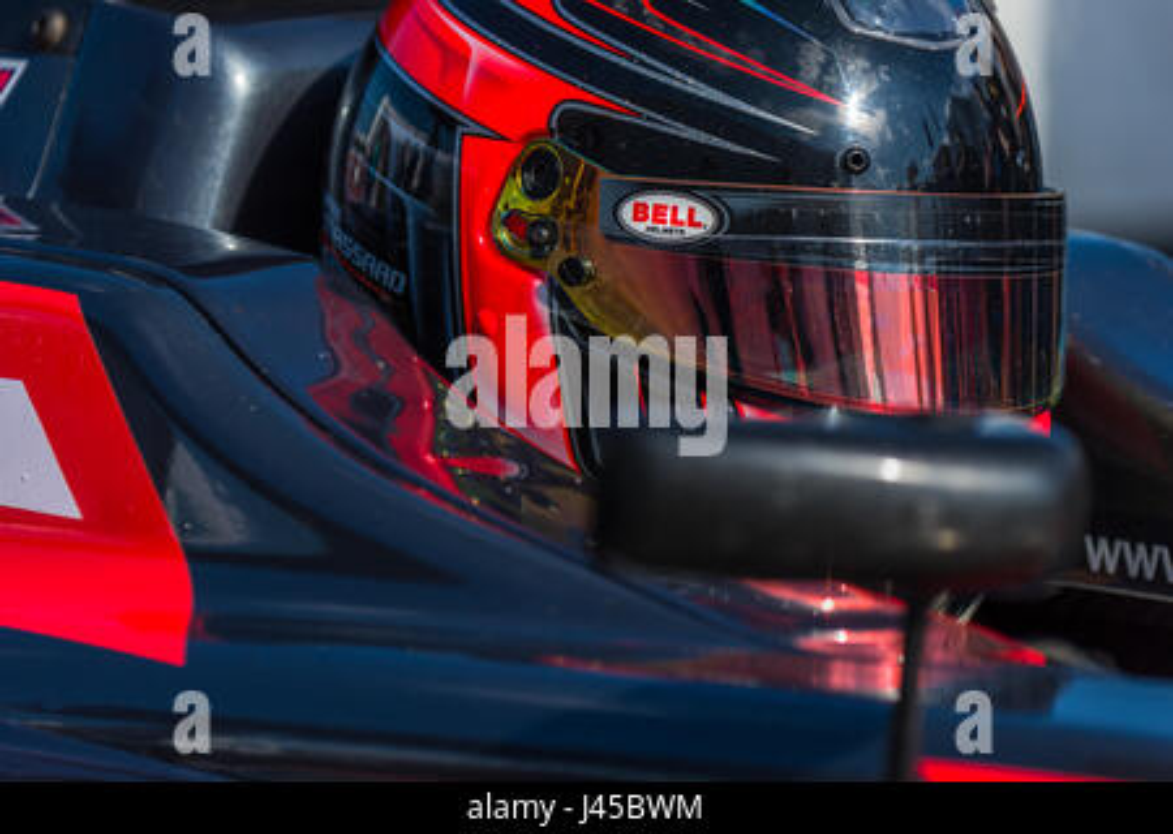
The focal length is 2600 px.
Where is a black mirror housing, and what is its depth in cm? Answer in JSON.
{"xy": [853, 504], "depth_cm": 83.0}
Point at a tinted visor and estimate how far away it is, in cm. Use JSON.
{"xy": [817, 285], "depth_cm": 121.3}
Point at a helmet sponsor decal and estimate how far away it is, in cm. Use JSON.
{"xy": [668, 217], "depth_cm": 122.7}
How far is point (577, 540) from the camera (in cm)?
108.3
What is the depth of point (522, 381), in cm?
124.3
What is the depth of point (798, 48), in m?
1.231
